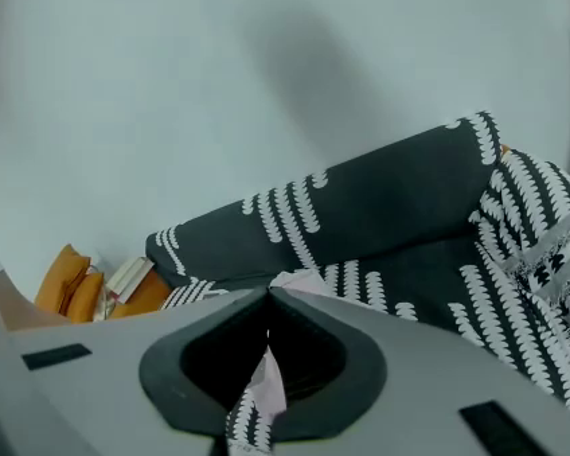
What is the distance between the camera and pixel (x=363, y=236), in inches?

23.3 inches

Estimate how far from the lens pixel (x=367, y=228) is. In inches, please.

22.7 inches

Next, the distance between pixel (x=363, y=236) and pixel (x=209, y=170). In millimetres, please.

538 millimetres

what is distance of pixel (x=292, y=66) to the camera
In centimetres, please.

39.7 centimetres

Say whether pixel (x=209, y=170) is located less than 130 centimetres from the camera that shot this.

Yes

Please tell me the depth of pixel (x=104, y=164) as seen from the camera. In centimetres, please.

70.6 centimetres

